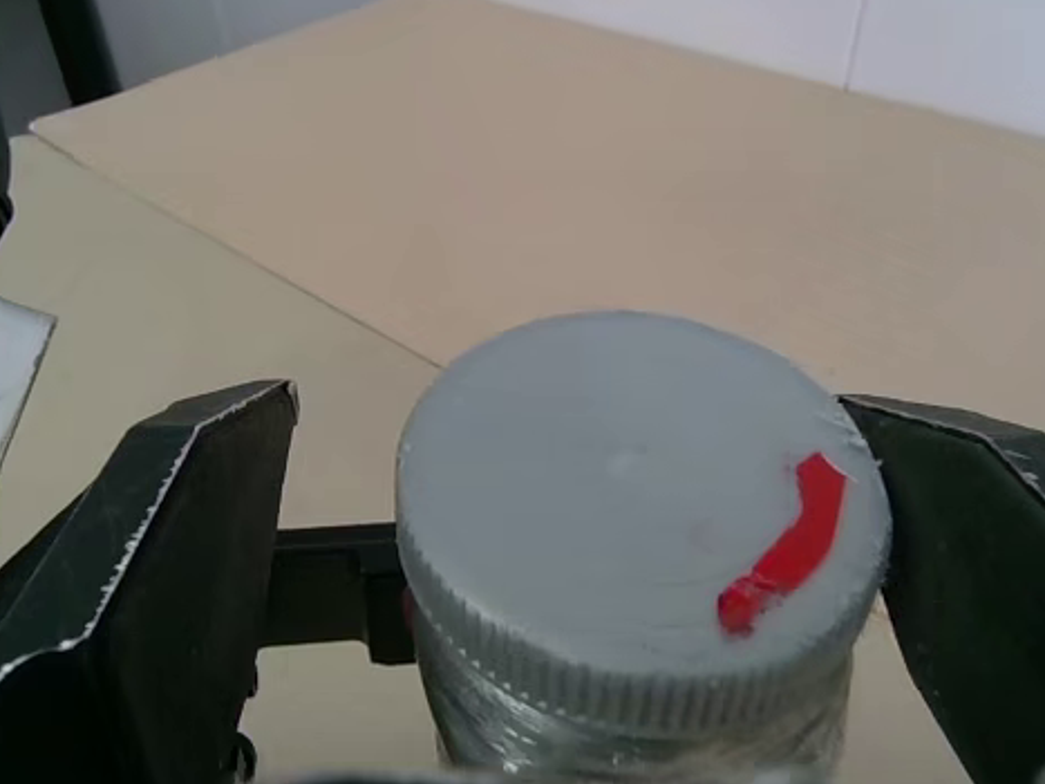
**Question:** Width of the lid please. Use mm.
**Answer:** That'd be about 43 mm.

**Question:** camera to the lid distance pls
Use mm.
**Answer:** Looks like 74 mm.

